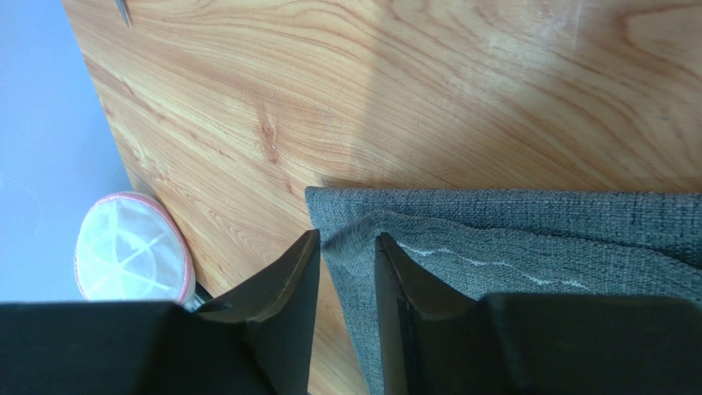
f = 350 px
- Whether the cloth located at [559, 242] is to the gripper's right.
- yes
